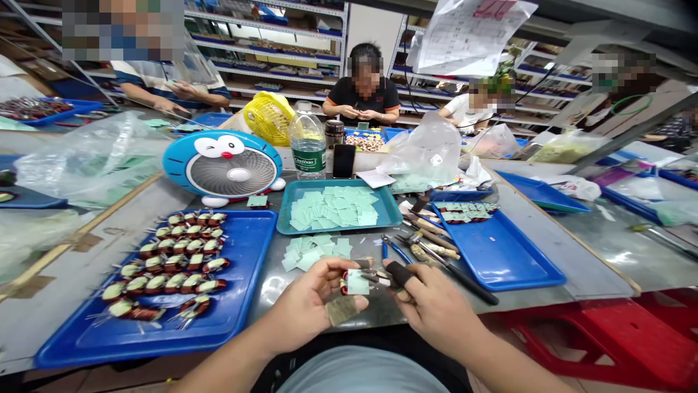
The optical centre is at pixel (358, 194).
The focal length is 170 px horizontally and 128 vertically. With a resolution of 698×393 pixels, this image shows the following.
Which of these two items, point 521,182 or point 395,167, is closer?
point 395,167

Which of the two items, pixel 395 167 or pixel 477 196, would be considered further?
pixel 477 196

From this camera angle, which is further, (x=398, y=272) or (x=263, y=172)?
(x=263, y=172)

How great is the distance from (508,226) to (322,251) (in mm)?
615

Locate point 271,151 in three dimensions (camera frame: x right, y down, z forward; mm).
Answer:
(-233, -152, 465)

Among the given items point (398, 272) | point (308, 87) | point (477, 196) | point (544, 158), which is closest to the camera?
point (398, 272)

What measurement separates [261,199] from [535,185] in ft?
3.841

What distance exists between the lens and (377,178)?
0.607 meters

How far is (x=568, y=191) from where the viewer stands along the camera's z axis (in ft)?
2.603

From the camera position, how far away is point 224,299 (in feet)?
1.093

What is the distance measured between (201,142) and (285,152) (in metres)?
0.263

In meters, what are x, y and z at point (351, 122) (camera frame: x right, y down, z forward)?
(-0.063, -0.910, 1.635)

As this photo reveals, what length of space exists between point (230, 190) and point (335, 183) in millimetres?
304

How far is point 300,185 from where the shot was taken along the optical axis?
59.2cm

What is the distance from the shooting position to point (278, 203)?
1.800 ft

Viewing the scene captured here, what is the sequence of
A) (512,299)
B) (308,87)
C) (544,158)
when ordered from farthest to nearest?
(308,87)
(544,158)
(512,299)

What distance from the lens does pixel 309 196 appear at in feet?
1.816

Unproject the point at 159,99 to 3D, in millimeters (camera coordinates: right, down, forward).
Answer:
(-953, -601, 825)

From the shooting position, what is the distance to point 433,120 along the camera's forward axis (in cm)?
48.0

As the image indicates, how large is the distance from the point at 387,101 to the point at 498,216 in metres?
1.125

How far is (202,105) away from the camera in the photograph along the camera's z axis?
1028 mm

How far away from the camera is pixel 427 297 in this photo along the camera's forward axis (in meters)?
0.221

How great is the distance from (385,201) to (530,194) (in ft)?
2.559
